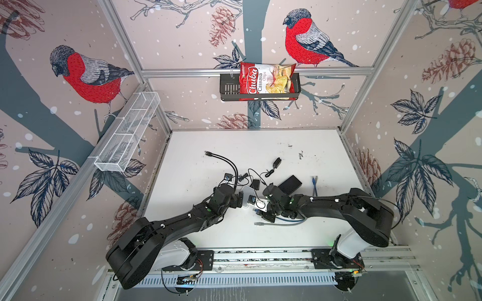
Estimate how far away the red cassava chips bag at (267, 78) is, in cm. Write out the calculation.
Real size: about 13.9 cm
Endpoints: (267, 63), (267, 93)
Apparent size = 93 - 63 = 30 px
Focal length: about 180 px
Distance = focal length * real size / apparent size = 180 * 13.9 / 30 = 83.4 cm
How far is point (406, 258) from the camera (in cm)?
75.7
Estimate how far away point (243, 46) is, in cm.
89.9
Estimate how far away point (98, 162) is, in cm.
64.8
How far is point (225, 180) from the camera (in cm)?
77.1
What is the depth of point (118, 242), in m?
0.438
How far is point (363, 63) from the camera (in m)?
0.956
